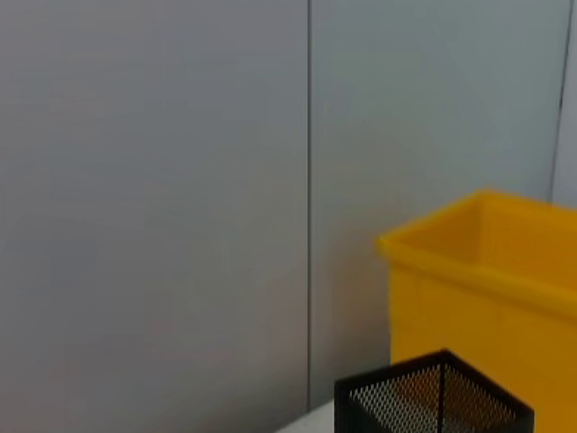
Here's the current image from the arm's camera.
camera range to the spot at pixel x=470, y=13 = 72.9 cm.
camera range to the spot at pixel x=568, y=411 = 54.2 cm.
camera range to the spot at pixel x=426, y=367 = 47.4 cm.
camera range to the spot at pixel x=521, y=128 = 85.1 cm.
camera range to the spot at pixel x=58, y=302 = 48.6 cm.
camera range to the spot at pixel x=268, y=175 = 58.4 cm.
